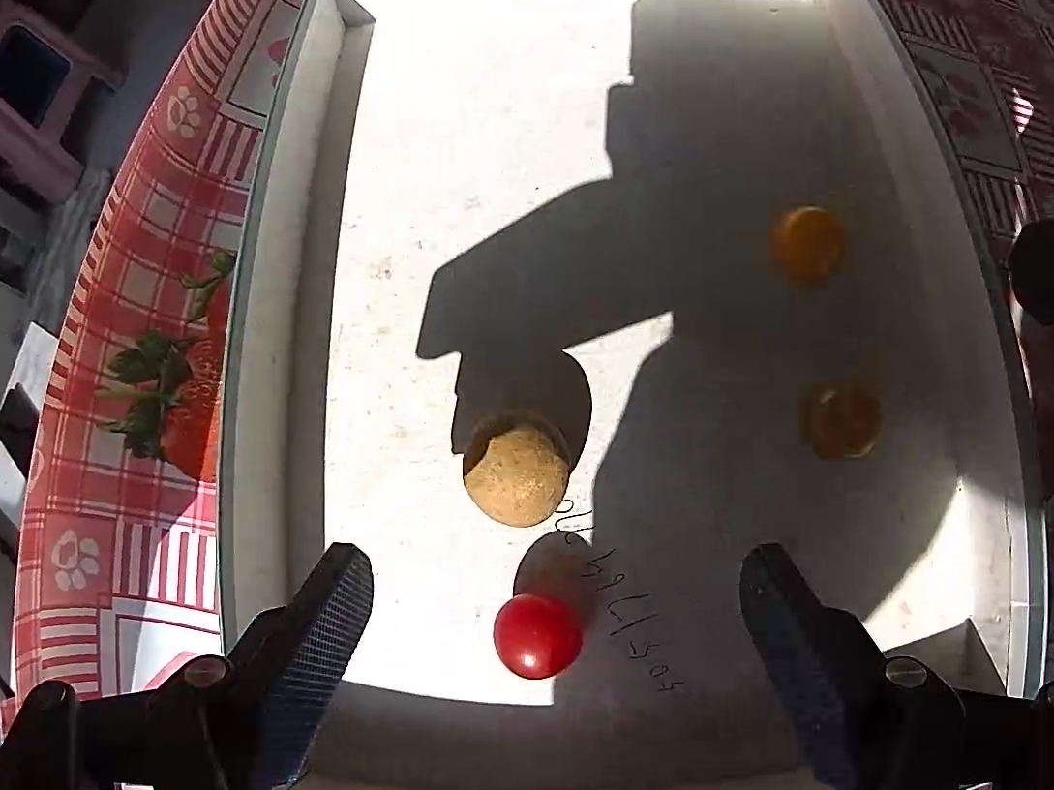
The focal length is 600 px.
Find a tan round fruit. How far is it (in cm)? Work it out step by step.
Pixel: (514, 464)
Endpoints: (492, 518), (541, 419)
Span in the image = √((541 - 492)² + (518 - 419)²) = 110 px
Real span ≈ 2.7 cm
Distance from the camera = focal length · real span / span in the image = 600 · 2.7 / 110 = 14.7 cm
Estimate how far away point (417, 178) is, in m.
0.19
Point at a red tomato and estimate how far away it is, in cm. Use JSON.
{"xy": [536, 634], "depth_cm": 13.2}
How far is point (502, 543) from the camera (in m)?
0.16
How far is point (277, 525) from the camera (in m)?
0.16
